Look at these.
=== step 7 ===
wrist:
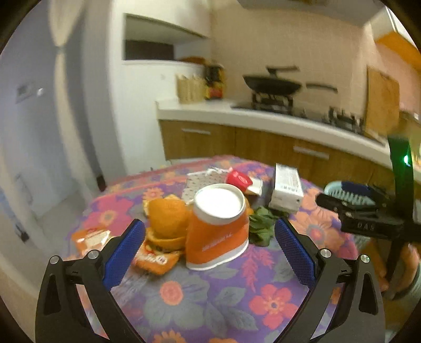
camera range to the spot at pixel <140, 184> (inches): 15.3
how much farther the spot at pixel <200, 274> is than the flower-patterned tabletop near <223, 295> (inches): 1.2
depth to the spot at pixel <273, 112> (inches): 23.6
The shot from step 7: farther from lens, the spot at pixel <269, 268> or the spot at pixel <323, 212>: spot at pixel <323, 212>
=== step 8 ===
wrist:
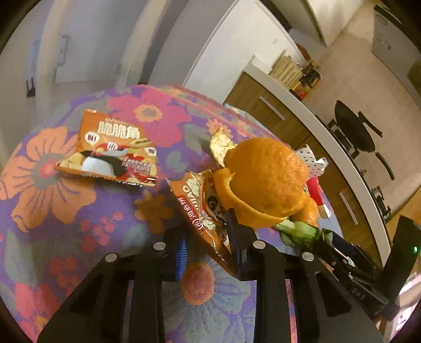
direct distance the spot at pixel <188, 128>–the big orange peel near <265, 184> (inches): 6.0
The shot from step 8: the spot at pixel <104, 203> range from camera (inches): 4.4
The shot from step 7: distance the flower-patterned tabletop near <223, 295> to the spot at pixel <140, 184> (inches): 12.8
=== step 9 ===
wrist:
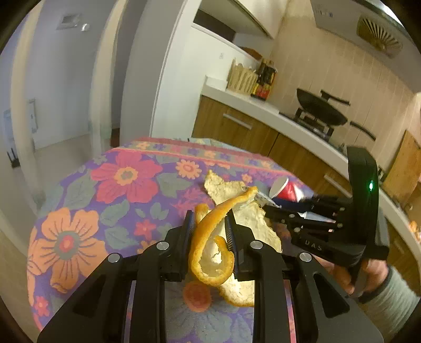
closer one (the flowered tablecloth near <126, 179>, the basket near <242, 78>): flowered tablecloth
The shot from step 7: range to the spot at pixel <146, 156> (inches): 29.9
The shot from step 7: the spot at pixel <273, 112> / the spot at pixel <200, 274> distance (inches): 24.6
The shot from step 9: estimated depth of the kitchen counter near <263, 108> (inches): 22.0
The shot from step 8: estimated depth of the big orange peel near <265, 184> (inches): 4.7
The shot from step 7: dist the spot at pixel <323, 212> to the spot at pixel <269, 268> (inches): 7.1
